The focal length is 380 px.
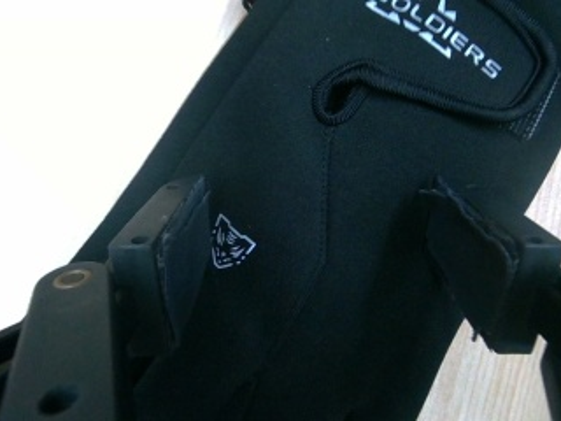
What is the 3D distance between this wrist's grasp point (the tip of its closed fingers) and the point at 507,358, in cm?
7.7

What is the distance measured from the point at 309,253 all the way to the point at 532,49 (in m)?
0.077

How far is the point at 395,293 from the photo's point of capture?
96 millimetres

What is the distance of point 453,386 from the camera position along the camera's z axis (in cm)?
11.9

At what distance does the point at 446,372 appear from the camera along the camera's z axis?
119 mm

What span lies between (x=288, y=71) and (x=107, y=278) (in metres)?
0.062

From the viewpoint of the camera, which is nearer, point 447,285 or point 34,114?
point 447,285

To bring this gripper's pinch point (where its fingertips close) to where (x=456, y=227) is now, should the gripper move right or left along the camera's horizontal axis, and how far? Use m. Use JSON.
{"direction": "right", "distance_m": 0.024}

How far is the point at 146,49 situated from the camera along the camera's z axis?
0.122 m

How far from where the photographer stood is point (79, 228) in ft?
0.377

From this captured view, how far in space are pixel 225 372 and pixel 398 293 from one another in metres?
0.047

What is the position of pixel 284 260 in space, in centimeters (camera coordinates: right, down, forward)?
(0.1, 1.2, 9.3)

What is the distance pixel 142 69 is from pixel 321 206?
0.074 m

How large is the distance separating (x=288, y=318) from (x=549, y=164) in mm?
82

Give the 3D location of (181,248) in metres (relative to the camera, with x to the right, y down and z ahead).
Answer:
(-0.019, 0.007, 0.075)

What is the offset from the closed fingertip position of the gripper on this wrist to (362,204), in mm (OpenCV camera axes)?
(6, -4, -17)

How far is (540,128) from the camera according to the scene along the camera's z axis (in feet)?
0.320

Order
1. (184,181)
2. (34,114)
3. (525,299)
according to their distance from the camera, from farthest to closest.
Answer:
1. (34,114)
2. (184,181)
3. (525,299)

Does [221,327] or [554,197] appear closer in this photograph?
[221,327]

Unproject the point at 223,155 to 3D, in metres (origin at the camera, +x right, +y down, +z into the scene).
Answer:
(-0.014, -0.014, 0.095)

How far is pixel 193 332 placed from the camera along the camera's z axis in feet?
0.306

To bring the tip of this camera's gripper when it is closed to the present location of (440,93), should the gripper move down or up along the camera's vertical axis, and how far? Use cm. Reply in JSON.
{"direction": "up", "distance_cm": 3.1}

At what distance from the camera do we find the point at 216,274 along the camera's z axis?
0.094 meters

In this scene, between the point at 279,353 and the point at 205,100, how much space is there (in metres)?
0.066

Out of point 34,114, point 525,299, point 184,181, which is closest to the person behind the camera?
point 525,299

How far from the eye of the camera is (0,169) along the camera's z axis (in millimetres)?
115
